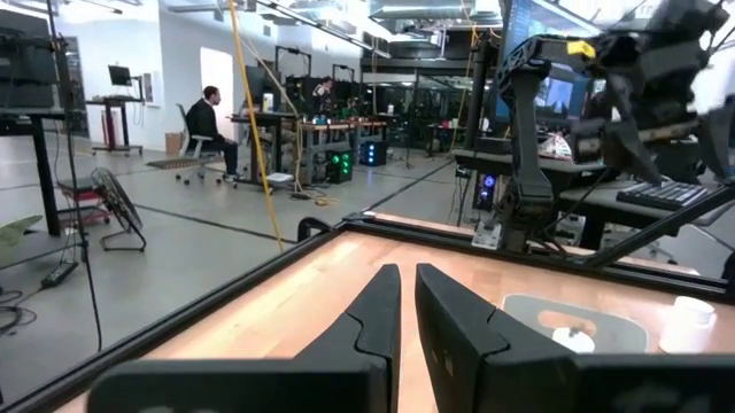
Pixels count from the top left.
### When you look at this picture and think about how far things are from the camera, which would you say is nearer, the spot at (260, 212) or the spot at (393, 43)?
Pretty sure it's the spot at (260, 212).

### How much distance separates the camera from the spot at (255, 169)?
Estimated at 468 centimetres.

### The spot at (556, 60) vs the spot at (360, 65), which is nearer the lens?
It's the spot at (556, 60).

